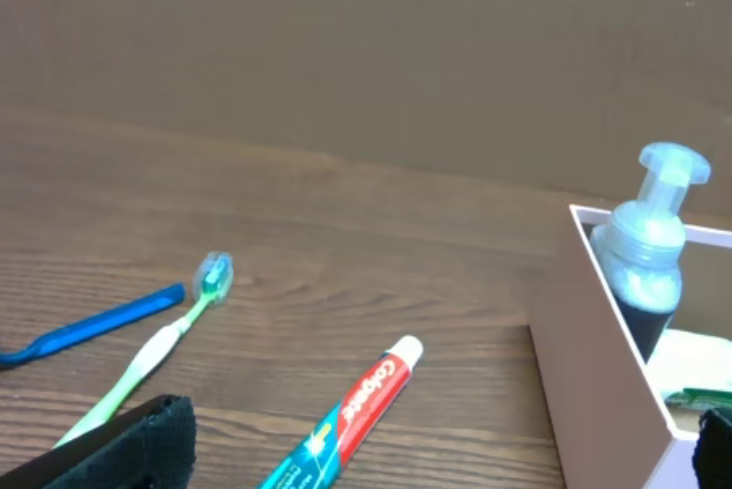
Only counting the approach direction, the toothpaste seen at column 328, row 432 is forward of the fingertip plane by 127 millimeters.
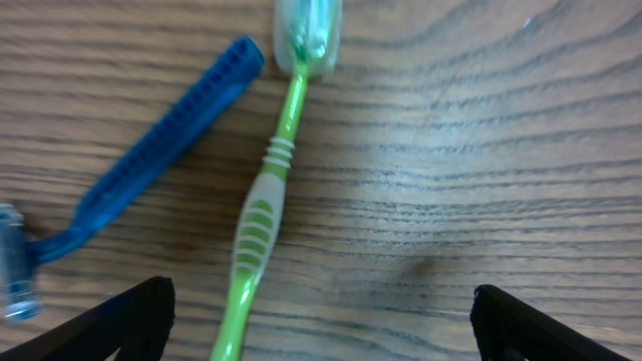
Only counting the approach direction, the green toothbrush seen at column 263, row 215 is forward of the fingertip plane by 22 millimeters.
